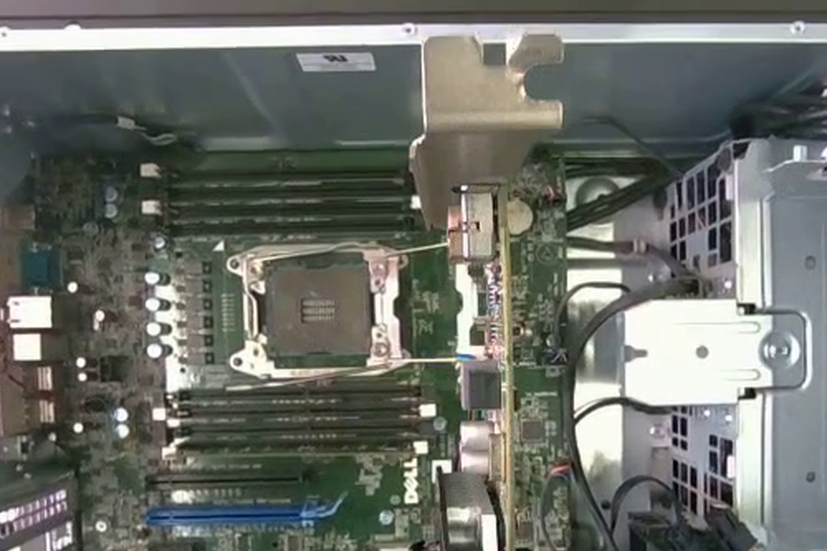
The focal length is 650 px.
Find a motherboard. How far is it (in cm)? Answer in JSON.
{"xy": [273, 366], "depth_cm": 37.4}
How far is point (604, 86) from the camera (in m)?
0.28
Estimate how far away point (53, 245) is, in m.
0.37
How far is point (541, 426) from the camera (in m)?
0.38
